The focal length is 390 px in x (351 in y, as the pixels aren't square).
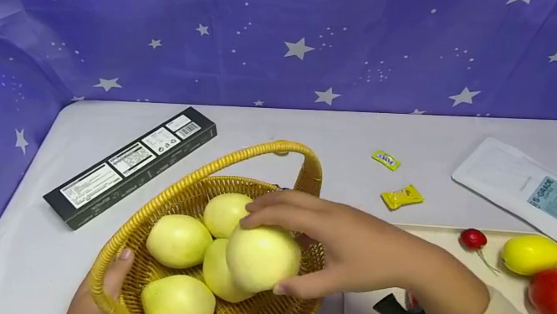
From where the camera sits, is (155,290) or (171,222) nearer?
(155,290)

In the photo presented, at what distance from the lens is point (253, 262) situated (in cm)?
35.9

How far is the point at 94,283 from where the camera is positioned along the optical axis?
0.302 metres

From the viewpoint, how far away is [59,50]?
610 millimetres

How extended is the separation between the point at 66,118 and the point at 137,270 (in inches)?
14.71

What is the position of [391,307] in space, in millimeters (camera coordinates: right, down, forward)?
(113, 168, 399)

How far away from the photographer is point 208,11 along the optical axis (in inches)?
22.94

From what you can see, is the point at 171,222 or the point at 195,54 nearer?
the point at 171,222

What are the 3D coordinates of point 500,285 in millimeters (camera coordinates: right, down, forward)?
(294, 190, 530)

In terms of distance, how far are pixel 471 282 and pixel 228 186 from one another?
30.9 cm

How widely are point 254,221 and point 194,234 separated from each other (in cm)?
16.2

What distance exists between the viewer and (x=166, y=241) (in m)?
0.479

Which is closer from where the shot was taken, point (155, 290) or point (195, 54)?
point (155, 290)

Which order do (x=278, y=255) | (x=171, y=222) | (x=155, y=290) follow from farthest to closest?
(x=171, y=222) > (x=155, y=290) > (x=278, y=255)

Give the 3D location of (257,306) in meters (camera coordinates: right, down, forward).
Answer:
(-0.026, 0.209, 0.495)

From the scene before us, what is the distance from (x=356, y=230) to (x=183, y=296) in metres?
0.221

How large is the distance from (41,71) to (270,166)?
41.6 cm

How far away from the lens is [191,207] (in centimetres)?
53.6

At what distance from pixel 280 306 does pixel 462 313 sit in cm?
23.9

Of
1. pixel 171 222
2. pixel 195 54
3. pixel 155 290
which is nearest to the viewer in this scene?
pixel 155 290

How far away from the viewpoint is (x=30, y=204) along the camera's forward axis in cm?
57.9

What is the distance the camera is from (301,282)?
0.341 m

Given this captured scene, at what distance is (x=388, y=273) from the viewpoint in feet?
1.065
